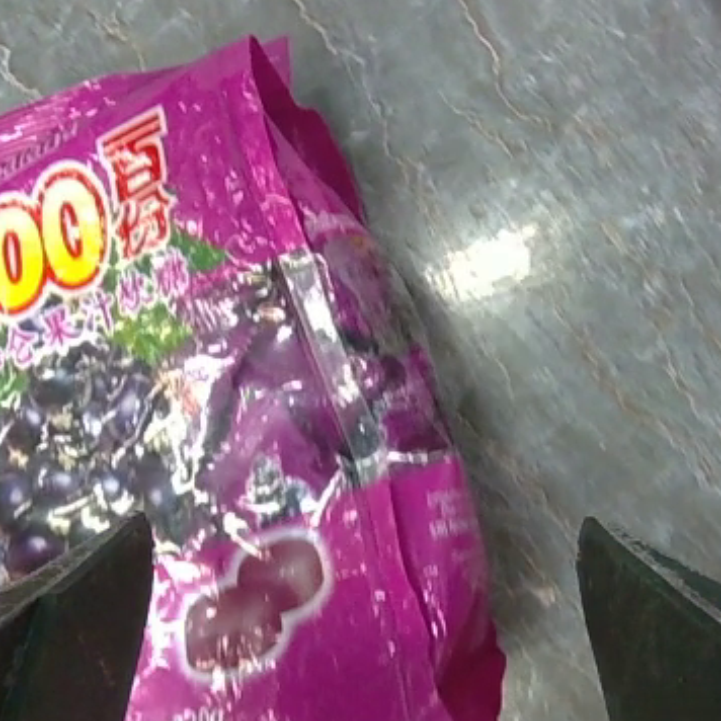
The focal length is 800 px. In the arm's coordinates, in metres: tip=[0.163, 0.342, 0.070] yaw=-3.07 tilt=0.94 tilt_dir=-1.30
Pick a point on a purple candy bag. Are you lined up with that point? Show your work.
Purple candy bag: pixel (146, 321)
Going straight down, the gripper lands at: (365, 543)
Error right in the picture ≈ -0.048 m
Error up in the picture ≈ 0.046 m
Picture right, in the arm's axes = (cos(yaw), sin(yaw)) = (cos(-3.07), sin(-3.07)) = (-0.997, -0.072)
Picture up, in the arm's axes = (-sin(yaw), cos(yaw)) = (0.072, -0.997)
Move = error right × picture right + error up × picture up = -0.048 × (-0.997, -0.072) + 0.046 × (0.072, -0.997) = (0.051, -0.042) m
New position = tip + move = (0.163, 0.342) + (0.051, -0.042) = (0.214, 0.300) m
Distance to move = √(0.051² + (-0.042)²) = 0.066 m
Lined up (within 0.02 m)? 0.066 ≥ 0.02, so no
